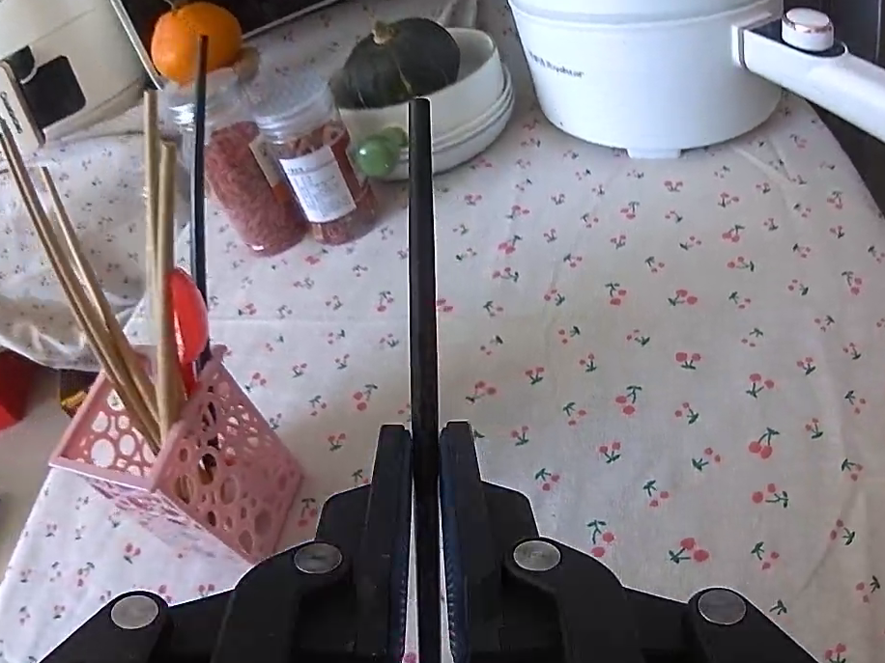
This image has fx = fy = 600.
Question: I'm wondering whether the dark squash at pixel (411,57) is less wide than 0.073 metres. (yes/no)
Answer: No.

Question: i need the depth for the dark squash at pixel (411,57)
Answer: 44.7 centimetres.

